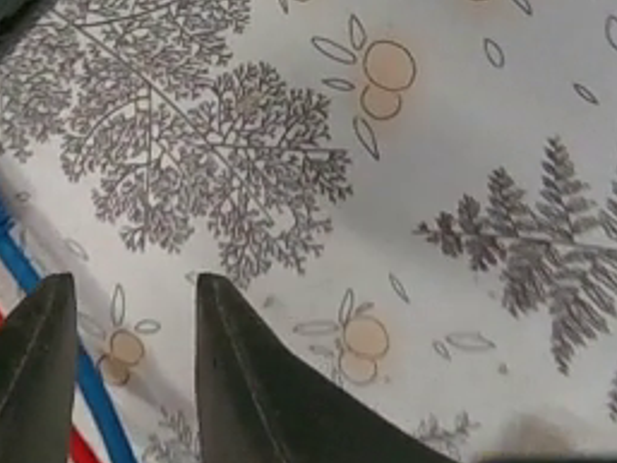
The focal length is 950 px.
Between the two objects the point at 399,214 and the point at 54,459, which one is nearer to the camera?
the point at 54,459

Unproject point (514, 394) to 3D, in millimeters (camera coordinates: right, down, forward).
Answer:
(42, 34, 209)

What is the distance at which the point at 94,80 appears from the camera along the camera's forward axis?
21.7 centimetres

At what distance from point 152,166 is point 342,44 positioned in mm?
53

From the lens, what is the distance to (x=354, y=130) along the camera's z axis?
202mm

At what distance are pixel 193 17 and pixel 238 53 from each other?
0.013 meters

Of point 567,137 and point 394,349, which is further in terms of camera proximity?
point 394,349

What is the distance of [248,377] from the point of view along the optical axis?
0.327 ft

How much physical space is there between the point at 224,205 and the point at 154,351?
4.3 cm

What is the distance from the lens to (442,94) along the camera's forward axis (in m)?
0.195

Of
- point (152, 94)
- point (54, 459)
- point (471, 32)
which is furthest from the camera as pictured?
point (152, 94)

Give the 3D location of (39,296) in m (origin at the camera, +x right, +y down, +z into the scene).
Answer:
(-0.037, 0.009, 0.128)

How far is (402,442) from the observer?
0.086m

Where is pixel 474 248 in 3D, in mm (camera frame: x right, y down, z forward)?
(33, 3, 202)

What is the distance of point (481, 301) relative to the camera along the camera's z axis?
0.205m

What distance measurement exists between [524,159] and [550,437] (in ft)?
0.194

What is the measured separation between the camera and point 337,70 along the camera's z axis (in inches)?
7.86

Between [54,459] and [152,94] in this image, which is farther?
[152,94]

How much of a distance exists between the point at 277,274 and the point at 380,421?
0.126 meters

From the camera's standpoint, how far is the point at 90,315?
0.235 metres

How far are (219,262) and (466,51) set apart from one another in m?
0.073

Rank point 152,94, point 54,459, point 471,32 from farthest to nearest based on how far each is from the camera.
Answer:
point 152,94 > point 471,32 > point 54,459

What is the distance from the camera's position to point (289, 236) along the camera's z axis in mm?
213
